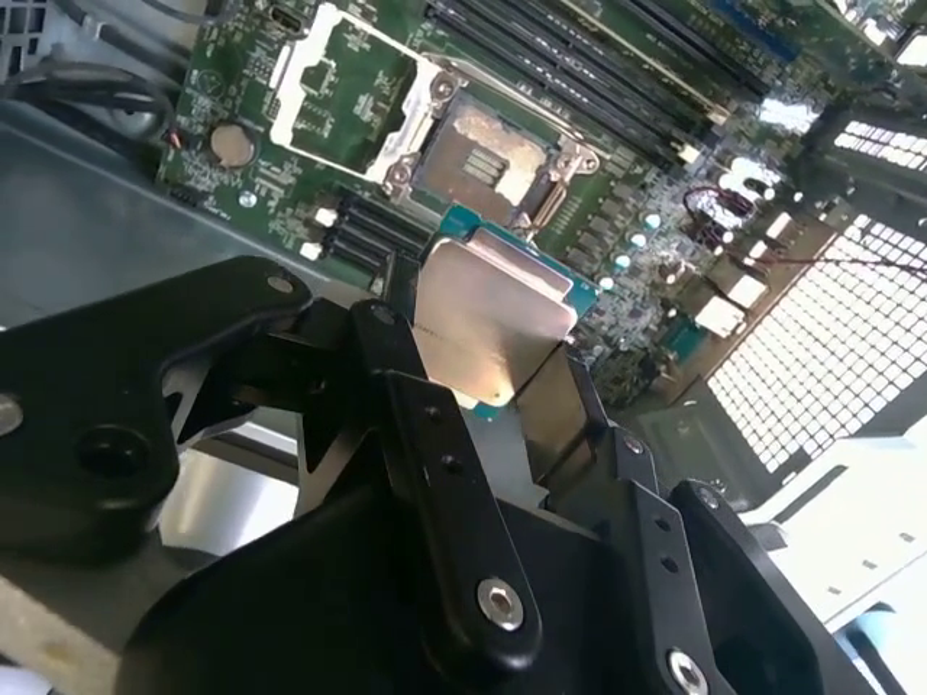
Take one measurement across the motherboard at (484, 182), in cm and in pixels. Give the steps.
Real size ≈ 32.1 cm
Edge pixels: (162, 182), (781, 182)
Size in pixels = 781 - 162 = 619 px
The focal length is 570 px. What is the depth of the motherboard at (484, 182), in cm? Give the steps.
Depth = focal length · real size / size in pixels = 570 · 32.1 / 619 = 29.6 cm
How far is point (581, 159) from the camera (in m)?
0.291
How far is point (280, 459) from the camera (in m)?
0.193
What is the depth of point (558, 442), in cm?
13.5
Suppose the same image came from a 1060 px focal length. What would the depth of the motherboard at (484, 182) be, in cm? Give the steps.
Depth = focal length · real size / size in pixels = 1060 · 32.1 / 619 = 55.0 cm
